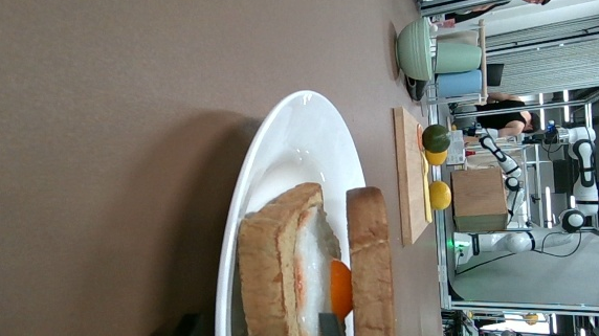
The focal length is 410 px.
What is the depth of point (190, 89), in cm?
17.6
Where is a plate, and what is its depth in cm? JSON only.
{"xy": [302, 142], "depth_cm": 24.6}
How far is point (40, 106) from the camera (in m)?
0.112
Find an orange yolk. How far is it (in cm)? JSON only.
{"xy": [341, 281], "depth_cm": 21.1}
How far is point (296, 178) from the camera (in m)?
0.254
